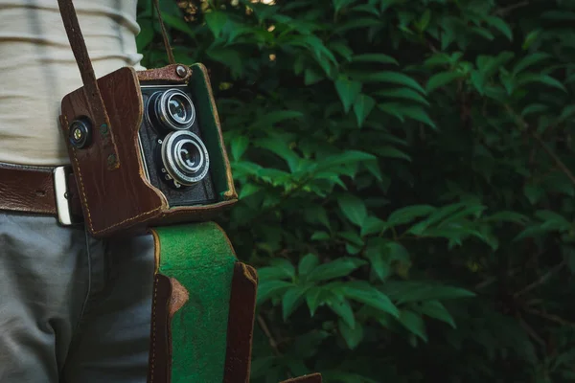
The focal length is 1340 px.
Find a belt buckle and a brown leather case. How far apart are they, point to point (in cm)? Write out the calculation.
Belt buckle: pixel (62, 195), depth: about 107.0 cm
Brown leather case: pixel (124, 160), depth: about 105.1 cm
Gap across the image: about 5.8 cm
Depth gap = 107.0 - 105.1 = 1.9 cm
Total distance = sqrt(gap across the image^2 + depth gap^2) = sqrt(5.8^2 + 1.9^2) = 6.1 cm
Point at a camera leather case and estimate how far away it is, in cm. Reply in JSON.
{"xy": [147, 149], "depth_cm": 106.5}
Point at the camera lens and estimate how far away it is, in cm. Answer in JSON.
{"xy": [185, 157], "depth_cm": 107.1}
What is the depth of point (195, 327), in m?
1.05
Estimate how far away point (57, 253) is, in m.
1.06
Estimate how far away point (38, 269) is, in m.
1.05
